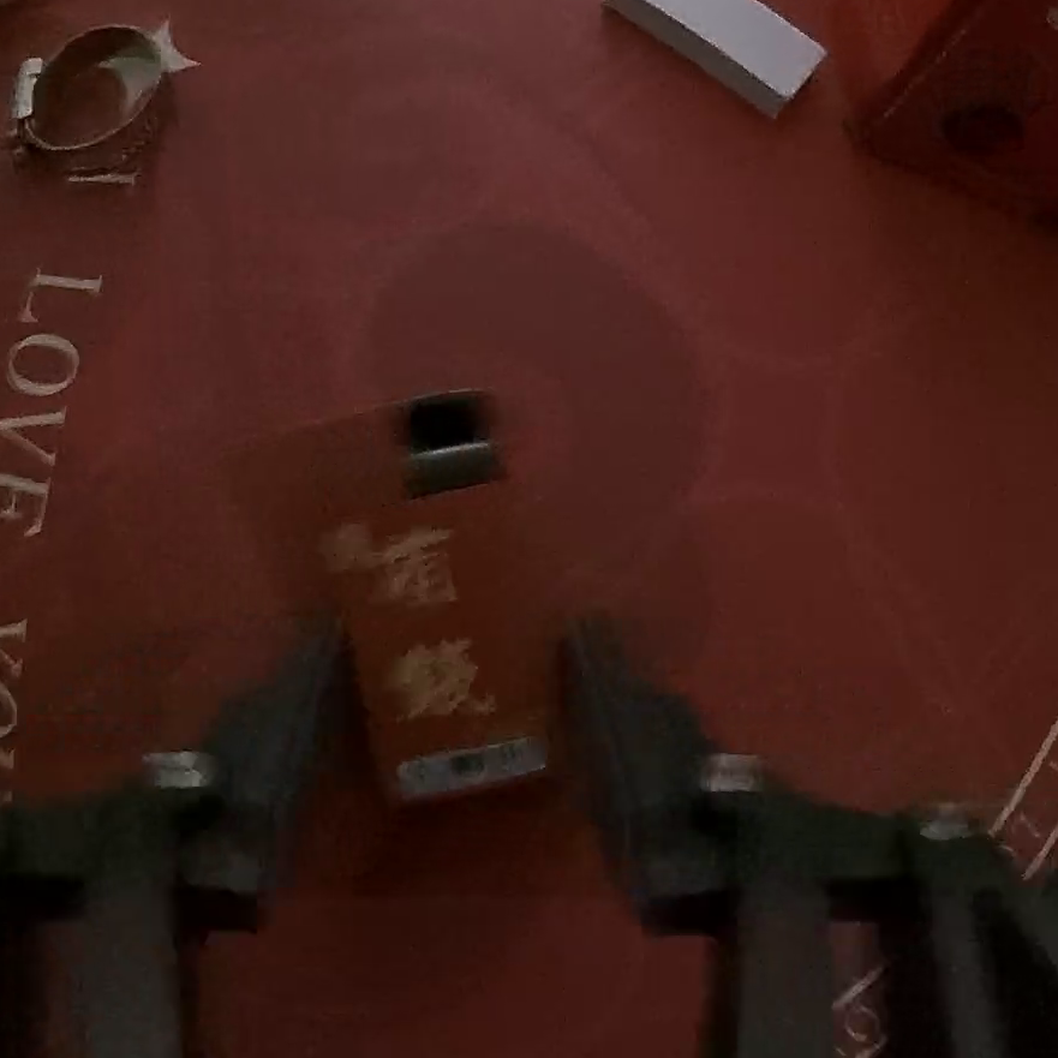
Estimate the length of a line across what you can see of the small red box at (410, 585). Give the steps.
Physical size: about 7.1 cm
Edge pixels: (358, 413), (475, 795)
Size in pixels = sqrt((475 - 358)^2 + (795 - 413)^2) = 400 px
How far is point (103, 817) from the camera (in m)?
0.072
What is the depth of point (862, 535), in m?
0.131
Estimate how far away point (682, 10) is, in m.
0.141
